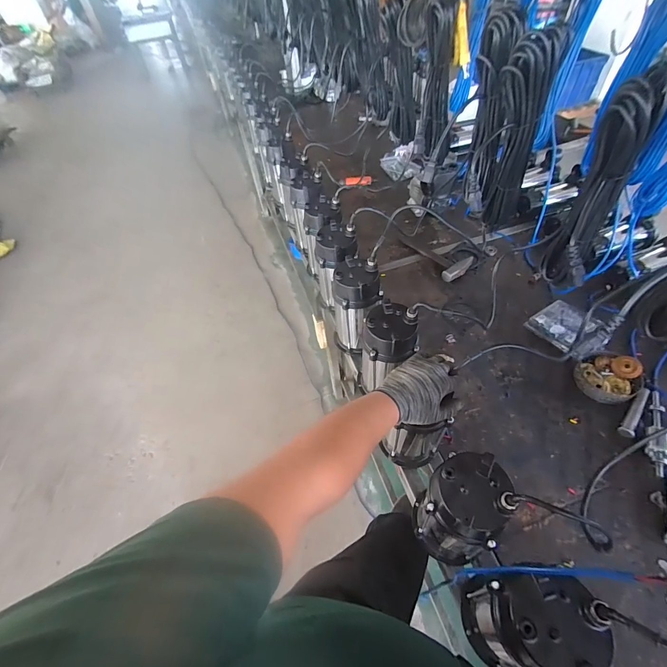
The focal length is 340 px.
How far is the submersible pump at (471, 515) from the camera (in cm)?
59.7
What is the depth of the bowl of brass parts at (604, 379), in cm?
86.1
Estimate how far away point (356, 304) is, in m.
0.838
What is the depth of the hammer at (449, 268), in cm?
120.1
